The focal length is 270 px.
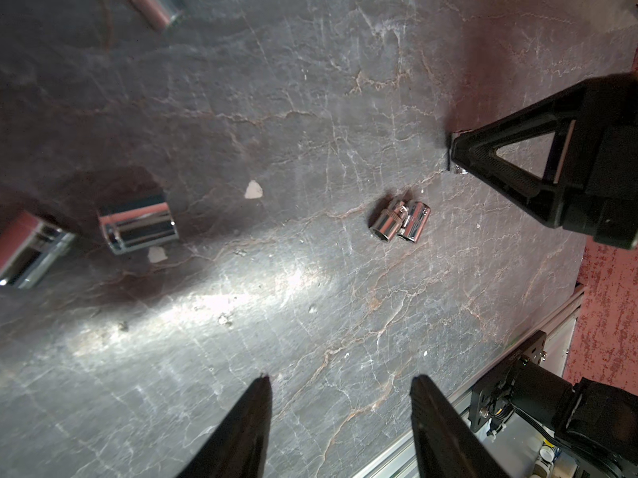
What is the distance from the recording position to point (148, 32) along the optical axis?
0.337ft

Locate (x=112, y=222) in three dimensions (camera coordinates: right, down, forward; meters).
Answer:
(-0.068, -0.005, 0.096)

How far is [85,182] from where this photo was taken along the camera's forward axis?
0.10 metres

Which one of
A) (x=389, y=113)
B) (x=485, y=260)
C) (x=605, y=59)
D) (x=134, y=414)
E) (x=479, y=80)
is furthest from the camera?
(x=605, y=59)

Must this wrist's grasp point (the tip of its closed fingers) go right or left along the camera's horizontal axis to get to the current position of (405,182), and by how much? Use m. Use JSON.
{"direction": "right", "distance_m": 0.054}

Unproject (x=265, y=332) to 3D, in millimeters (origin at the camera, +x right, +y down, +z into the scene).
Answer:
(-30, 50, 157)

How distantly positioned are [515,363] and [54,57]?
1.649 ft

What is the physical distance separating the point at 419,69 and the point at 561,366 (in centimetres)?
71.8

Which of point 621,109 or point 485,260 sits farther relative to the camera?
point 485,260

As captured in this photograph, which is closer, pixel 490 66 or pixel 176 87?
pixel 176 87

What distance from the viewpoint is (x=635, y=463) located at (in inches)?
9.00

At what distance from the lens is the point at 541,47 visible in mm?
238

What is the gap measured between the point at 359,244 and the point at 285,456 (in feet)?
0.47

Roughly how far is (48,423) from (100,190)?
0.294 feet

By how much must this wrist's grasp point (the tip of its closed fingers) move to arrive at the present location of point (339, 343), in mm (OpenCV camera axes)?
(7, 19, 94)

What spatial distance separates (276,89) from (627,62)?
0.56 m

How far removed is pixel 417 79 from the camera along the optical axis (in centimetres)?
17.0

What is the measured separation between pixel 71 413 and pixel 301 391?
11.3 centimetres

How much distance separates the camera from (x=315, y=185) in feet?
0.49

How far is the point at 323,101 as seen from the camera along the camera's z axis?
0.466 ft

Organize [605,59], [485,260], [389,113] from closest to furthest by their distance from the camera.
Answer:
[389,113] < [485,260] < [605,59]

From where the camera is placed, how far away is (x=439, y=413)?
2.84 inches

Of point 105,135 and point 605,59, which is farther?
point 605,59

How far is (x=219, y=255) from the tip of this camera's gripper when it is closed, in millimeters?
80

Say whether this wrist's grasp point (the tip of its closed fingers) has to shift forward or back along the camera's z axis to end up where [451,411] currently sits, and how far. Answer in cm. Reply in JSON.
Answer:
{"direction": "back", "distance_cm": 2.2}

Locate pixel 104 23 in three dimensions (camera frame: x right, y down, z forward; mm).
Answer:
(-72, -68, 97)

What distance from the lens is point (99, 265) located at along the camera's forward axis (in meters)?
0.11
